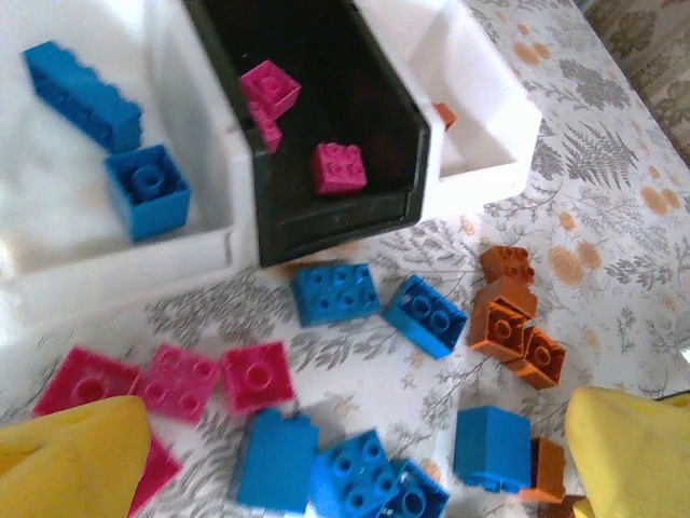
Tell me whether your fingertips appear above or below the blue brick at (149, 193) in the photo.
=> below
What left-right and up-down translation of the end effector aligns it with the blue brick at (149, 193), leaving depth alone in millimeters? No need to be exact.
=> left by 104 and up by 9
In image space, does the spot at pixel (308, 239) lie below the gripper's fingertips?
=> no
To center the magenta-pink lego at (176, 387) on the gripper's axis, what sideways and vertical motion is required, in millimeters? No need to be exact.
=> left by 84 and down by 70
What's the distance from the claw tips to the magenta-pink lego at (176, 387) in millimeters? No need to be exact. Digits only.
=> 137
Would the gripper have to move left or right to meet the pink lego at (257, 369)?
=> left
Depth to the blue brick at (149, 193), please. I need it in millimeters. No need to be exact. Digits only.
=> 212
